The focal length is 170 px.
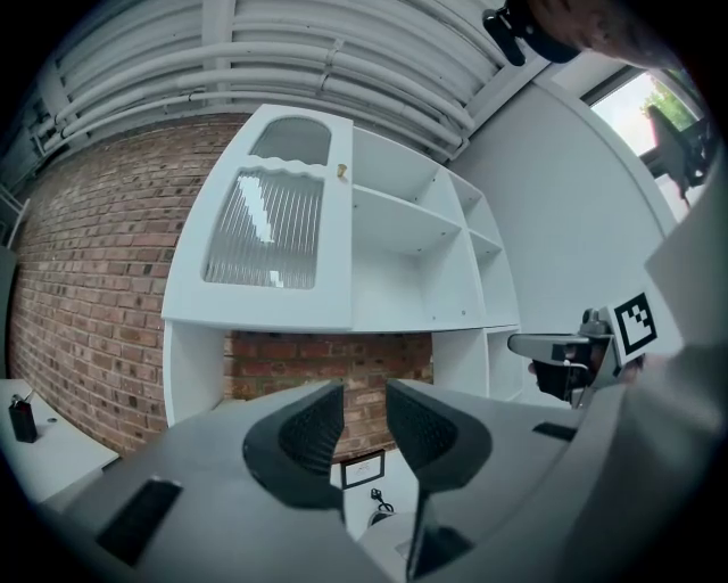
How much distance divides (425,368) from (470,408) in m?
0.721

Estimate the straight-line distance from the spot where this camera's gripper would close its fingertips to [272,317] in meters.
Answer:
0.185

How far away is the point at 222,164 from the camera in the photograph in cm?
24.7

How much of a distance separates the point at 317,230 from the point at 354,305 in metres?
0.312

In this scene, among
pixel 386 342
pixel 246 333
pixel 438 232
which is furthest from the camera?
pixel 386 342

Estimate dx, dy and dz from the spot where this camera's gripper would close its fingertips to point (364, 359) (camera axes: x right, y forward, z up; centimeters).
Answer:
(-0.4, 48.9, -19.2)

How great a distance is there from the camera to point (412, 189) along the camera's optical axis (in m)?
0.720

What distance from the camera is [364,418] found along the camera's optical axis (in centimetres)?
54.4

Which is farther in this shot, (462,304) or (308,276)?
(462,304)

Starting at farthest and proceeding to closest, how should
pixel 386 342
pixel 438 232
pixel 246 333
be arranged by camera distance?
1. pixel 386 342
2. pixel 438 232
3. pixel 246 333

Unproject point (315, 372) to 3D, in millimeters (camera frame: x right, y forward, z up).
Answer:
(-159, 527, -269)

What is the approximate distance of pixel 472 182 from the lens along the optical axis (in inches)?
41.99

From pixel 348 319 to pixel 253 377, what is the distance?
43.1cm

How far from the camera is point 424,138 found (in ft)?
3.153

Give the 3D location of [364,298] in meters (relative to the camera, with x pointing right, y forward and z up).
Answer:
(0.003, 0.581, -0.024)

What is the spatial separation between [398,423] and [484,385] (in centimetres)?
48.5

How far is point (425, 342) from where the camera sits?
718 mm

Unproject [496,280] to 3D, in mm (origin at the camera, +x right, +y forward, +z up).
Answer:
(581, 642, 49)

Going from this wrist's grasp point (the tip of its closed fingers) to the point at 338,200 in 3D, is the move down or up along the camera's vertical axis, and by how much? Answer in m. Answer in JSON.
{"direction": "up", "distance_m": 0.236}

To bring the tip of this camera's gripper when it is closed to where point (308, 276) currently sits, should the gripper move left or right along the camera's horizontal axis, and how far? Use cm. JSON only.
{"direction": "left", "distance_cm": 9.6}

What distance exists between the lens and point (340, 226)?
0.307 meters

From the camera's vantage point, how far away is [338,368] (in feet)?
1.830

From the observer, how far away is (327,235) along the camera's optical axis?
11.50 inches

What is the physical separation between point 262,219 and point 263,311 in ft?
0.542

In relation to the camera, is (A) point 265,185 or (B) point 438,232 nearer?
(A) point 265,185

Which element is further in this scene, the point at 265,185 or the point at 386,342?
the point at 386,342

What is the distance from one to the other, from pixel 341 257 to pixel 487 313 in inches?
28.32
